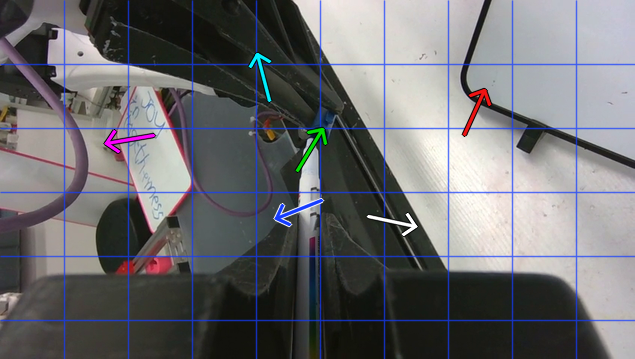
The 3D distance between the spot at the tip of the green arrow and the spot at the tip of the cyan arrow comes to 5cm.
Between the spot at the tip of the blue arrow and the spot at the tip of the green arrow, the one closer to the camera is the spot at the tip of the green arrow.
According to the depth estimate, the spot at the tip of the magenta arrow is 237cm from the camera.
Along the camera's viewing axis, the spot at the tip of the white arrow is 38cm out.
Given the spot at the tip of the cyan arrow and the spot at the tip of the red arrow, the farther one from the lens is the spot at the tip of the red arrow.
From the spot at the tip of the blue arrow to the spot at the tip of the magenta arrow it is 237cm.
